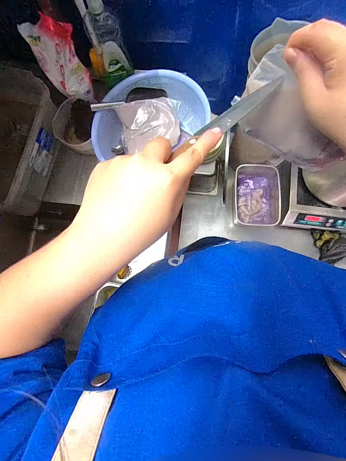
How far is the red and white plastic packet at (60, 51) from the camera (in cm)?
60.1
